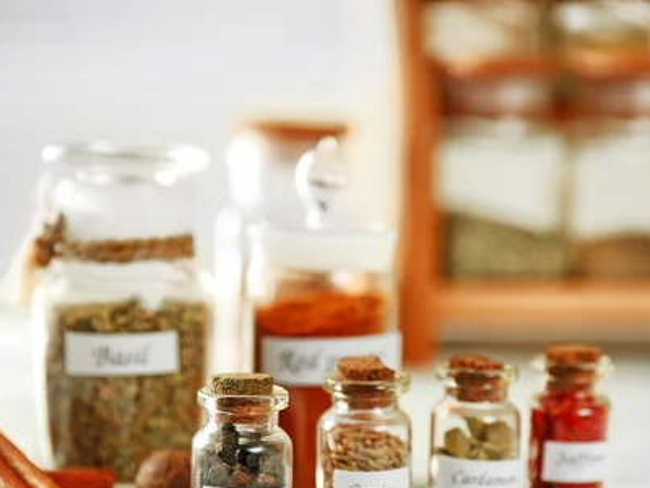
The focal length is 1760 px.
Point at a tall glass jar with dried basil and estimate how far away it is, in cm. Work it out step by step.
Position in the image: (121, 308)
Opposite edges: (117, 477), (124, 148)
Size in the image = √((124 - 117)² + (477 - 148)²) = 329 px
Physical size ≈ 9.7 cm
Depth = focal length × physical size / size in the image = 1760 × 9.7 / 329 = 51.9 cm
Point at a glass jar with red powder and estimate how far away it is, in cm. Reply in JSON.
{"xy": [569, 438], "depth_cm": 49.3}
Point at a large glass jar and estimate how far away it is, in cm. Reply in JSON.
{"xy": [320, 303], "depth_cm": 51.6}
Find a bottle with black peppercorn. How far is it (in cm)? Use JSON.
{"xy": [241, 482], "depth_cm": 44.7}
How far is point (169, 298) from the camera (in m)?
0.52
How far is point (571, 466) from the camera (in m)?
0.50
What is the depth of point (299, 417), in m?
0.52
